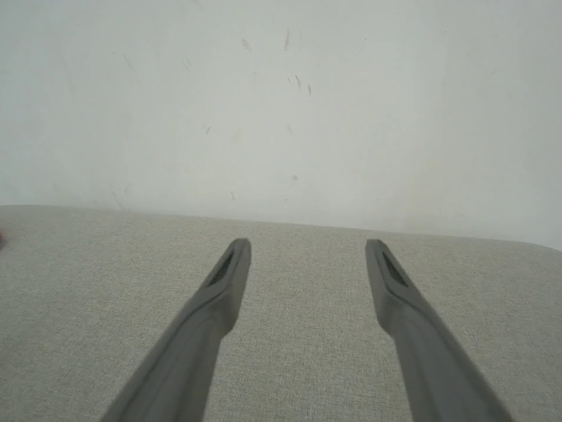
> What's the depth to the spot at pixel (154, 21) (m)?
0.445 meters
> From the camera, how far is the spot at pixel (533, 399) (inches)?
8.1 inches
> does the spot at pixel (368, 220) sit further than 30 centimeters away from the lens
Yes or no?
Yes
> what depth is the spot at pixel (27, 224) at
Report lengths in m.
0.484 meters
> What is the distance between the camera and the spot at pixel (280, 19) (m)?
0.406 meters
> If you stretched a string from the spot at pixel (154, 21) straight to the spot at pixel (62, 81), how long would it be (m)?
0.215 meters
